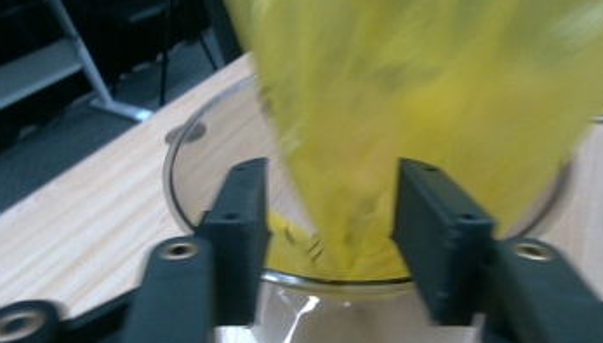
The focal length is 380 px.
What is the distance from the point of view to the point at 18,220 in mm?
399

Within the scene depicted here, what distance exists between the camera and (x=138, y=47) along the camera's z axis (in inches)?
89.50

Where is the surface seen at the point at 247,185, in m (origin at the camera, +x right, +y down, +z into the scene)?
(-0.013, 0.003, 0.093)

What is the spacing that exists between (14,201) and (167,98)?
0.855 metres

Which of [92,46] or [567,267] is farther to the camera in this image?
[92,46]

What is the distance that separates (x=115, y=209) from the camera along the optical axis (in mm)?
392

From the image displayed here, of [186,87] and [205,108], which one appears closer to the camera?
[205,108]

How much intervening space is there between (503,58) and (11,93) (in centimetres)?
208.3

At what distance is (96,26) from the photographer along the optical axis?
2040mm

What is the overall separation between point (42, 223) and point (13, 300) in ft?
0.310

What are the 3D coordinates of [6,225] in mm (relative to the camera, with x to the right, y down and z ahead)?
(-313, 57, 395)

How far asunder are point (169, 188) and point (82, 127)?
205.9cm

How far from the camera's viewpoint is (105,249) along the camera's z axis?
13.71 inches

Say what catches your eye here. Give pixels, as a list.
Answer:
- yellow bag (421, 89)

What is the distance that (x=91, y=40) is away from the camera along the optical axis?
80.25 inches

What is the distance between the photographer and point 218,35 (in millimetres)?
1534

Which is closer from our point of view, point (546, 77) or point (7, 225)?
point (546, 77)

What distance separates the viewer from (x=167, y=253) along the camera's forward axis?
71 mm
